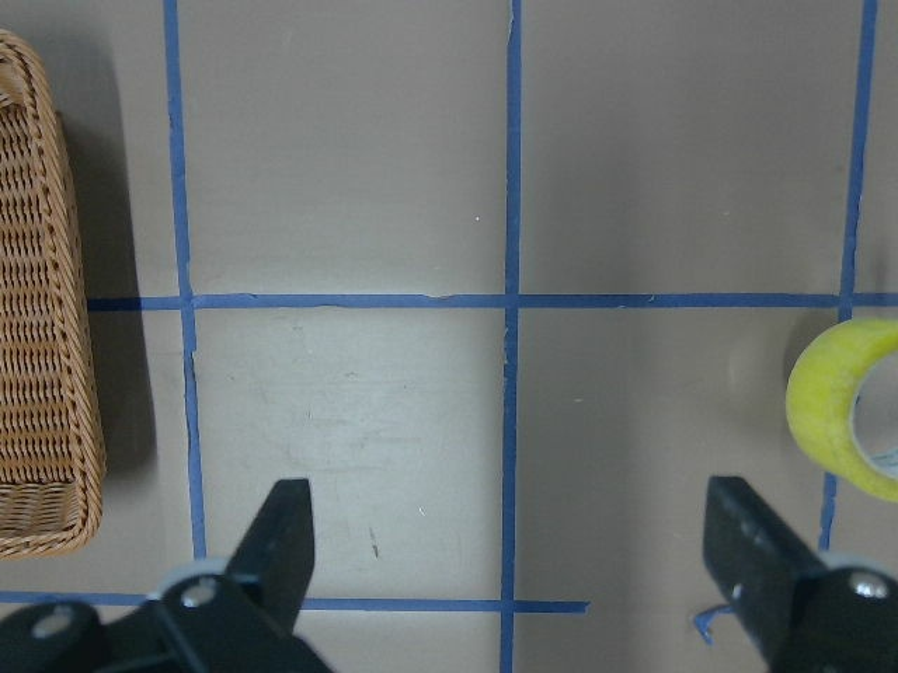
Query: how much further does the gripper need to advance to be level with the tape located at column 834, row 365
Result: The forward distance from the fingertips along the gripper's pointing direction to the tape located at column 834, row 365 is 273 mm.
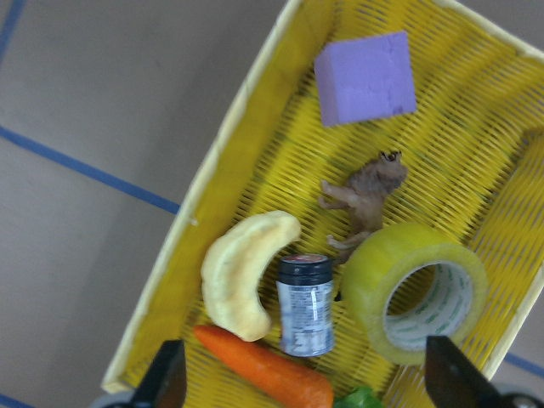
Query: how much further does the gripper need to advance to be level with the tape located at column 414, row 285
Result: The forward distance from the fingertips along the gripper's pointing direction to the tape located at column 414, row 285 is 222 mm.
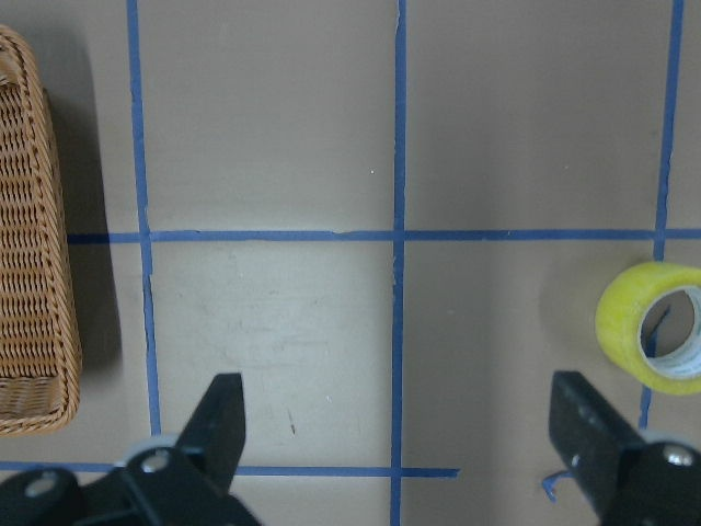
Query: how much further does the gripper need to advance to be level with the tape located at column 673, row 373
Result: The forward distance from the fingertips along the gripper's pointing direction to the tape located at column 673, row 373 is 276 mm.
